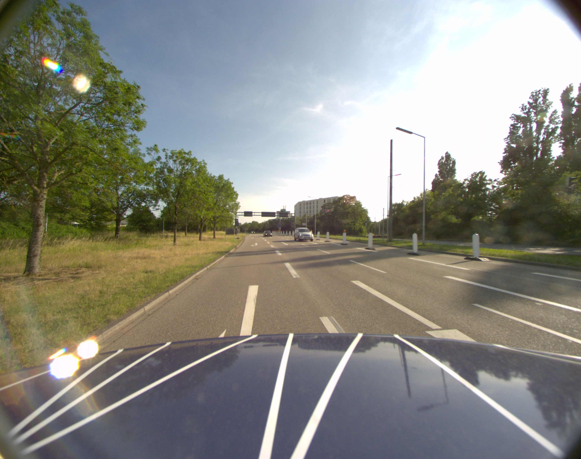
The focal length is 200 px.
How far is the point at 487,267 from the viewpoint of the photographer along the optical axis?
8.62m

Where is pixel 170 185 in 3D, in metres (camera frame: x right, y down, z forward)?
(-11.15, -4.28, 18.69)

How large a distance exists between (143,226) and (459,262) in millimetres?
55908

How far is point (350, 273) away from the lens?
7.89 m

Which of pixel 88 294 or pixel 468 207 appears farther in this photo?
pixel 468 207

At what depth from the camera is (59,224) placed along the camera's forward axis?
2759cm

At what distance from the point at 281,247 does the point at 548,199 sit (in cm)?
3046

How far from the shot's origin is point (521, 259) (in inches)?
365

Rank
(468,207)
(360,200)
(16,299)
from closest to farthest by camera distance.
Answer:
(16,299) < (468,207) < (360,200)

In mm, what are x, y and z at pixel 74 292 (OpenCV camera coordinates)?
(-6094, 1705, 5731)

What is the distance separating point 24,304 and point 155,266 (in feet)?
15.9

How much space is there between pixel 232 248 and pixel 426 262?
13.3 meters

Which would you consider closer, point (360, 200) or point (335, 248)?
point (335, 248)

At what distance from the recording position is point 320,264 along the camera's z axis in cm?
1002

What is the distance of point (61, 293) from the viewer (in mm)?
5686

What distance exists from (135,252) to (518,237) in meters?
39.5

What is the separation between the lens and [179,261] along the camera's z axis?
1034 cm

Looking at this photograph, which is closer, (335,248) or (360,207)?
(335,248)

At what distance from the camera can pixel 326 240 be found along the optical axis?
29160 millimetres

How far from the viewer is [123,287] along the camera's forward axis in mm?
5721

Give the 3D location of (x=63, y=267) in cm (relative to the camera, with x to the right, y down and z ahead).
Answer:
(-986, 151, 880)

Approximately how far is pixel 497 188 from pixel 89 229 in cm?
6581

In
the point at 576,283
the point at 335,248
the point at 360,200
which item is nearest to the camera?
the point at 576,283
